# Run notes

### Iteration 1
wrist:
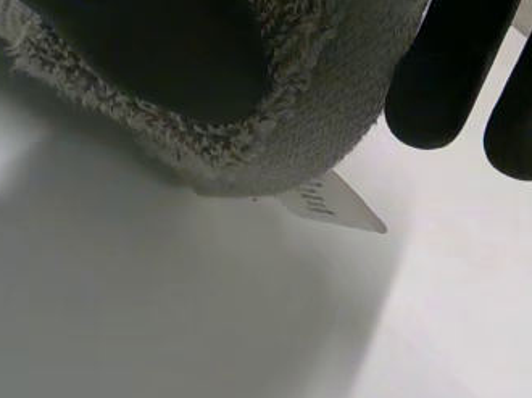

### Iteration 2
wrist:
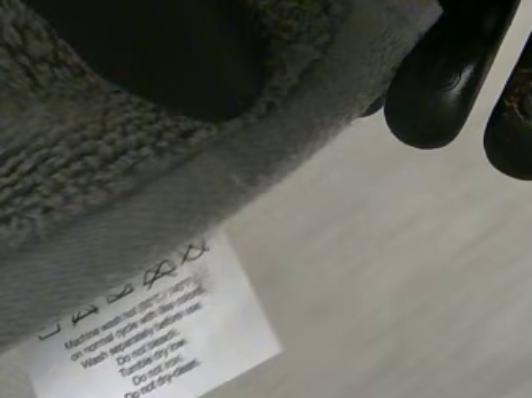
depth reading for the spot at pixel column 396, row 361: 58.6 cm.
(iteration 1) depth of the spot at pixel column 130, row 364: 14.3 cm.
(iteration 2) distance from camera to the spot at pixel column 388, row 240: 58.1 cm.
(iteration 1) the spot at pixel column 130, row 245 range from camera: 16.5 cm.
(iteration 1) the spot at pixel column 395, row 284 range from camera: 21.2 cm.
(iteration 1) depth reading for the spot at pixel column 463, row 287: 23.4 cm.
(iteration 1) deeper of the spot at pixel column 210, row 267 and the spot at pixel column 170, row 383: The spot at pixel column 210, row 267.
